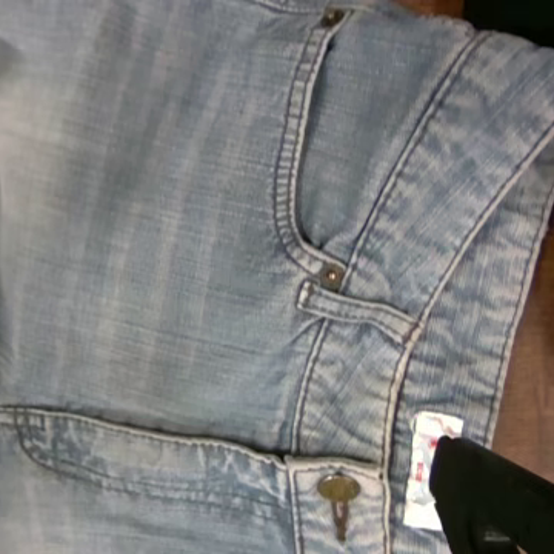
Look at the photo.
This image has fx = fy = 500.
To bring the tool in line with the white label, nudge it right.
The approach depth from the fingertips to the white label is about 9.8 centimetres.
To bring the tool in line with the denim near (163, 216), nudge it left.
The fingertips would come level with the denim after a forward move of 16.6 centimetres.
